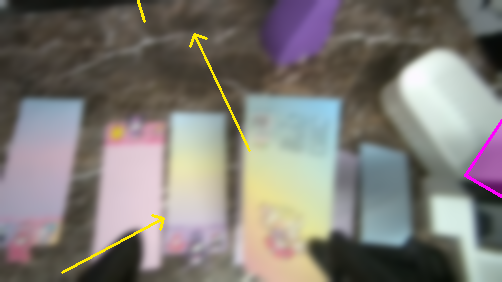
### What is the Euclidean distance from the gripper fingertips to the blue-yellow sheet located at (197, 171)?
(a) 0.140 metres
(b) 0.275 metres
(b) 0.275 metres

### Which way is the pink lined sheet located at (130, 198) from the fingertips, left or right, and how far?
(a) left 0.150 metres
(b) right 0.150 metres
(a) left 0.150 metres

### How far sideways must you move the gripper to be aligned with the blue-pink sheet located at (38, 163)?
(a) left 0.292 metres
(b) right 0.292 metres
(a) left 0.292 metres

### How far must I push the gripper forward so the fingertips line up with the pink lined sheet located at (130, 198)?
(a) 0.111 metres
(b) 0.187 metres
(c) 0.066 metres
(b) 0.187 metres

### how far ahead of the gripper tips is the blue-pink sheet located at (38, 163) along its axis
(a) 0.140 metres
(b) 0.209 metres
(b) 0.209 metres

